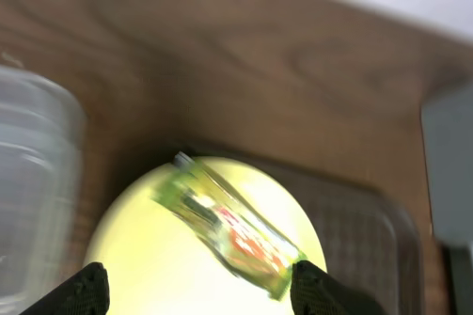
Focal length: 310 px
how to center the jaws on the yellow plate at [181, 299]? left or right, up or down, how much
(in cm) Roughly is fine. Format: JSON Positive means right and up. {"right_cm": -1, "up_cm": -12}
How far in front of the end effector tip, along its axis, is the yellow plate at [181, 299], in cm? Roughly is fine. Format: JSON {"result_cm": 9}
